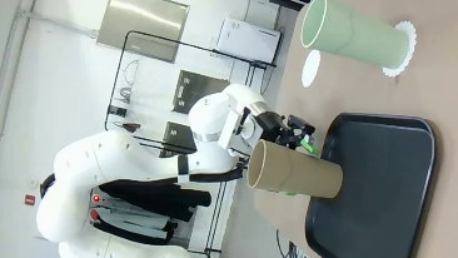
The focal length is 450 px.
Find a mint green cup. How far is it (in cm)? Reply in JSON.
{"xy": [337, 29], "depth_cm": 64.2}
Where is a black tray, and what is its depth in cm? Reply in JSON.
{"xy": [364, 232], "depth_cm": 69.6}
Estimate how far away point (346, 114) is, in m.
0.81
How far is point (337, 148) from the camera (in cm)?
85.4
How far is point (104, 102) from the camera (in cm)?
434.9
